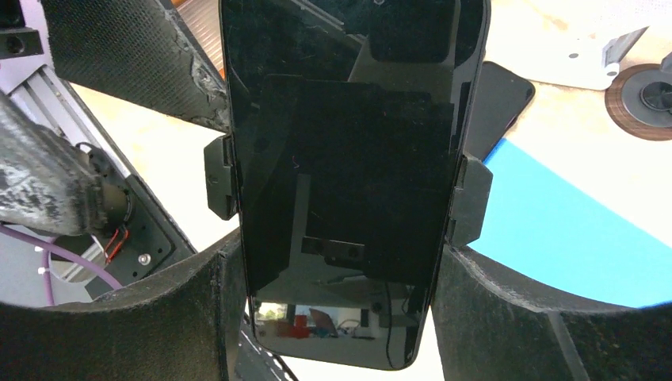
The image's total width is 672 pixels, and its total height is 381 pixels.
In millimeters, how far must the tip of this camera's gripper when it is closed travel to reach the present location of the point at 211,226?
320

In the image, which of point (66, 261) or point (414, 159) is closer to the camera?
point (414, 159)

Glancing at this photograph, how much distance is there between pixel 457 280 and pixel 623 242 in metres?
0.35

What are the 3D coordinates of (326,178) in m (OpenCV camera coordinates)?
(-0.005, -0.006, 0.110)

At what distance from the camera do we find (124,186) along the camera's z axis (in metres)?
0.45

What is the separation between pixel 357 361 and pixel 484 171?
0.09 metres

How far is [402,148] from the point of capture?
10.3 cm

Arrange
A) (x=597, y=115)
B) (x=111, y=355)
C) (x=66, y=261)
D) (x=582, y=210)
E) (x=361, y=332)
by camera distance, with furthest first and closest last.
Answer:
(x=66, y=261), (x=597, y=115), (x=582, y=210), (x=361, y=332), (x=111, y=355)

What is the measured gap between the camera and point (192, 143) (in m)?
0.46

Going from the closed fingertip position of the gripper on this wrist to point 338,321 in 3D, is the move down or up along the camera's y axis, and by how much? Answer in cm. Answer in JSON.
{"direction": "down", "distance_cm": 3.4}

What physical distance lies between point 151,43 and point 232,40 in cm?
3.9

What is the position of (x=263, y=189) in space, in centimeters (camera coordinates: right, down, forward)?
(-2.6, -0.2, 11.3)

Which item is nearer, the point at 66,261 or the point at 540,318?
the point at 540,318

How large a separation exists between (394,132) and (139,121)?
0.49 meters

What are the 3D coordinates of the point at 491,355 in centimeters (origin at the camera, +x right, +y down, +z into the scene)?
(3.5, 3.7, 8.0)

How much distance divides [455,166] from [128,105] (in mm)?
536

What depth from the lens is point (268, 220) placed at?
0.385ft

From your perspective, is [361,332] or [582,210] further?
[582,210]

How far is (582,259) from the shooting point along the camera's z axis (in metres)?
0.35

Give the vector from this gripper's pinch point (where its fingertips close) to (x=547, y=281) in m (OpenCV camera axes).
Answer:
(0.210, 0.071, 0.198)

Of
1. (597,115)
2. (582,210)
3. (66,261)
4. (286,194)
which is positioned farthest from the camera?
(66,261)

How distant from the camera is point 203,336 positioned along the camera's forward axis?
0.09 m

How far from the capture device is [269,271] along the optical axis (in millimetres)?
126

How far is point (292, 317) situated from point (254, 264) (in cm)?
2.7

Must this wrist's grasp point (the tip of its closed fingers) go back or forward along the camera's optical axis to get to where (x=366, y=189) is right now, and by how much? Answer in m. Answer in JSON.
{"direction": "back", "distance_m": 0.040}

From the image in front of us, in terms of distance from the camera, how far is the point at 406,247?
0.12 metres

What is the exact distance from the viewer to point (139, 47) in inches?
4.58
